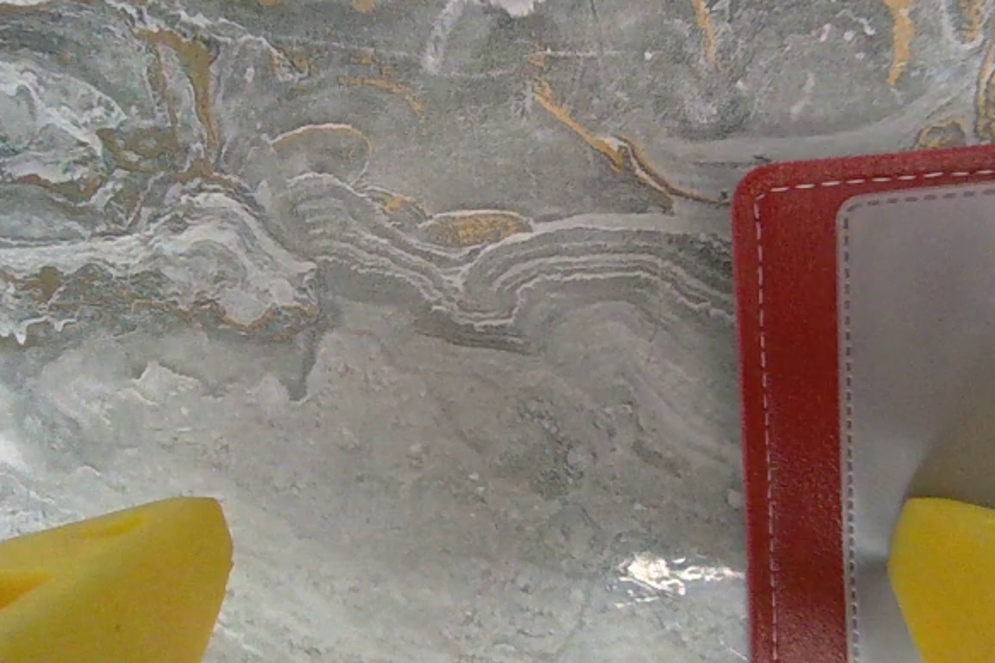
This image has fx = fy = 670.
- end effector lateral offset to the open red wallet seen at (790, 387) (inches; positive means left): -1.3
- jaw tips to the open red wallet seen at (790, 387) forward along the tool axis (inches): 0.4
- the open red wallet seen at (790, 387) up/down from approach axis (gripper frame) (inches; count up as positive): 0.7
